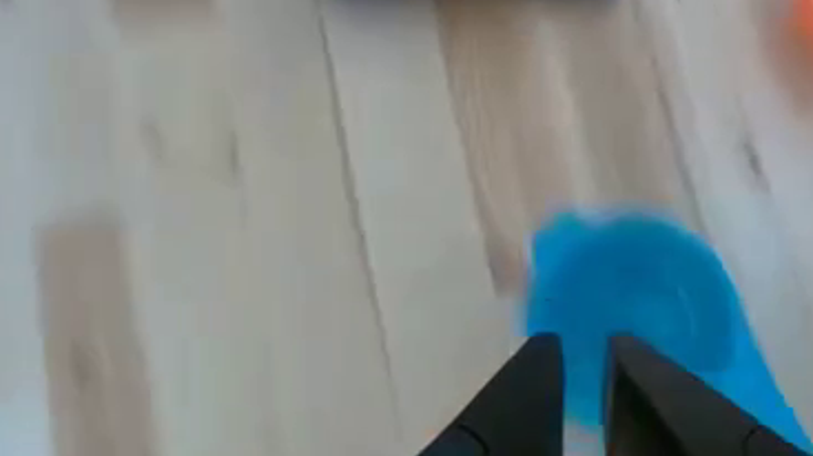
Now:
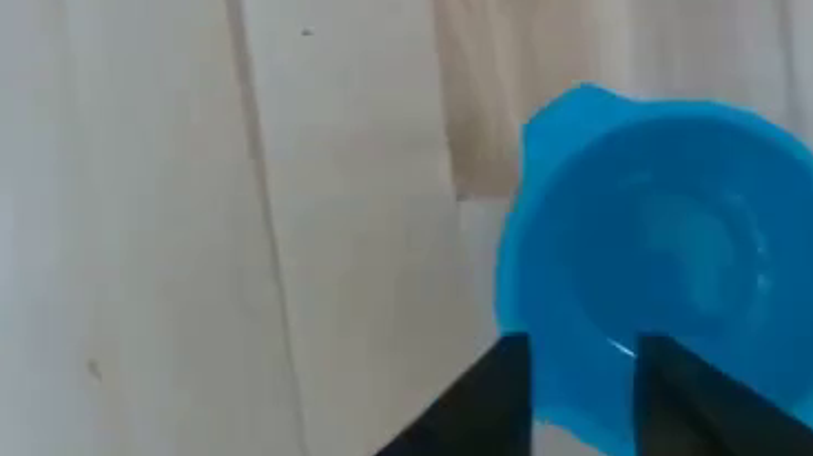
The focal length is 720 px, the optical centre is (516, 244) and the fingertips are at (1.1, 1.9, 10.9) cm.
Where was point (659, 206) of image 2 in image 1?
[621, 286]
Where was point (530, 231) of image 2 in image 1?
[544, 306]
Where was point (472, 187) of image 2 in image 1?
[506, 288]
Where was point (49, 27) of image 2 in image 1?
[240, 219]
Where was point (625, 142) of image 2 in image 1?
[592, 247]
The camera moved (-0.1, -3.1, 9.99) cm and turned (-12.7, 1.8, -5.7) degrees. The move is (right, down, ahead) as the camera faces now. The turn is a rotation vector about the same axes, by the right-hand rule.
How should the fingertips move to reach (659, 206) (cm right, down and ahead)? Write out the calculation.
Match in image 1: (621, 286)
Lens distortion: small
Without the rotation = (621, 286) rotated by (12.7, -1.8, 5.7) degrees = (602, 135)
Disparity in y = 135 − 206 = -71 px
Pixels from centre = 135 − 244 = -109 px
Depth = (focal length × move down − pixels from centre × move ahead) / disparity = (720 × (-3.1) − (-109) × 9.99) / (-71) = (-2232 − (-1088.91)) / (-71) = -1143.09 / (-71) = 16.1 cm
Right of the camera = (x − centre x) × depth / focal length = (659 − 516) × 16.1 / 720 = 3.2 cm
Down from the camera = (y − centre y) × depth / focal length = (206 − 244) × 16.1 / 720 = -0.8 cm
From the fingertips = (right, down, depth) − fingertips = (3.2, -0.8, 16.1) − (1.1, 1.9, 10.9) = (2.1, -2.7, 5.2) cm
Is that point where the fingertips would close? no
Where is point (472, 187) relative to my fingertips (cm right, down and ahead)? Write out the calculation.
Match in image 1: (506, 288)
Lens distortion: small
Without the rotation = (506, 288) rotated by (12.7, -1.8, 5.7) degrees = (487, 125)
Disparity in y = 125 − 187 = -62 px
Pixels from centre = 125 − 244 = -119 px
Depth = (focal length × move down − pixels from centre × move ahead) / disparity = (720 × (-3.1) − (-119) × 9.99) / (-62) = (-2232 − (-1188.81)) / (-62) = -1043.19 / (-62) = 16.8 cm
Right of the camera = (x − centre x) × depth / focal length = (472 − 516) × 16.8 / 720 = -1.0 cm
Down from the camera = (y − centre y) × depth / focal length = (187 − 244) × 16.8 / 720 = -1.3 cm
From the fingertips = (right, down, depth) − fingertips = (-1.0, -1.3, 16.8) − (1.1, 1.9, 10.9) = (-2.1, -3.2, 5.9) cm
Is that point where the fingertips would close? no
